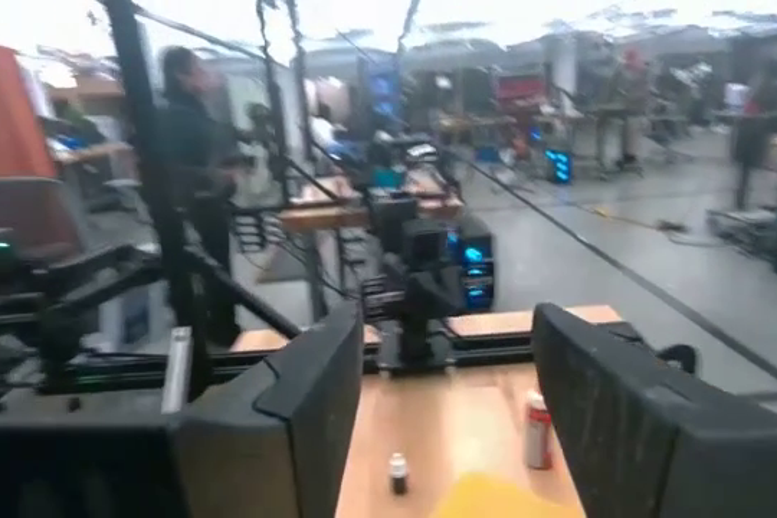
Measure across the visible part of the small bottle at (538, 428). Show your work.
Actual size ~ 9.0 cm
Edges: (538, 393), (538, 468)
Size in the image = 468 - 393 = 75 px
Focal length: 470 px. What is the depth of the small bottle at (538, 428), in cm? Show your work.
Depth = focal length * actual size / size in the image = 470 * 9.0 / 75 = 56.4 cm
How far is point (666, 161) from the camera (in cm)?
505.3
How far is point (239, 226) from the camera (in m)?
2.293
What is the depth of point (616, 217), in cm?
442.3
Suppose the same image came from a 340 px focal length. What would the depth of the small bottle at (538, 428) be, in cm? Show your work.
Depth = focal length * actual size / size in the image = 340 * 9.0 / 75 = 40.8 cm
